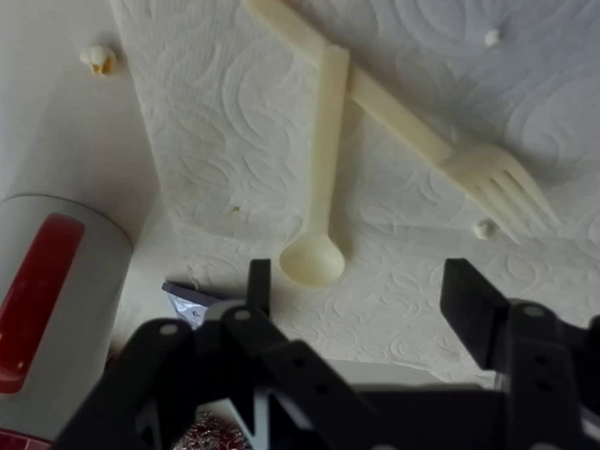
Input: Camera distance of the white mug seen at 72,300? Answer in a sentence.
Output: The distance from the camera to the white mug seen at 72,300 is 20.4 cm.
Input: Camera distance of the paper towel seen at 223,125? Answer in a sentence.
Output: The distance from the camera to the paper towel seen at 223,125 is 18.2 cm.
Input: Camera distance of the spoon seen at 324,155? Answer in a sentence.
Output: The distance from the camera to the spoon seen at 324,155 is 18.6 cm.
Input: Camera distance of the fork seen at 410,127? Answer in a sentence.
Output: The distance from the camera to the fork seen at 410,127 is 17.1 cm.
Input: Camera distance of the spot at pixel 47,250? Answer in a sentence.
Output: The distance from the camera to the spot at pixel 47,250 is 17.1 cm.
